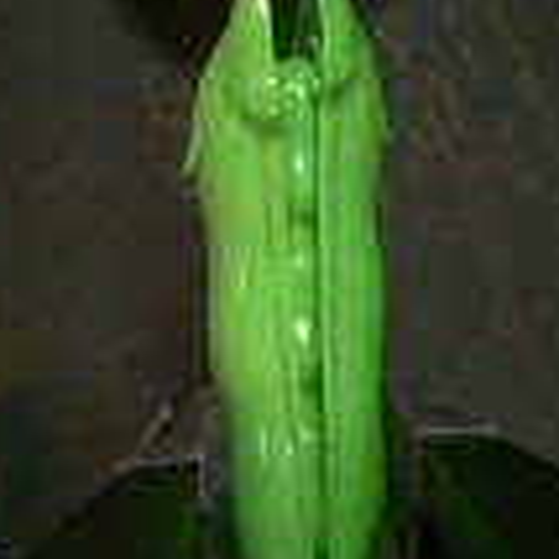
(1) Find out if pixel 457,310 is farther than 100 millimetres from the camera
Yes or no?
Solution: yes
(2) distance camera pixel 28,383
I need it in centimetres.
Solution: 19.9 centimetres
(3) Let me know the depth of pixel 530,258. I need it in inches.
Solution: 7.6 inches
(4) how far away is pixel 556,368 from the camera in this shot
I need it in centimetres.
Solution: 18.9 centimetres
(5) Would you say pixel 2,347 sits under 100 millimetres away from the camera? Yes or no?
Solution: no
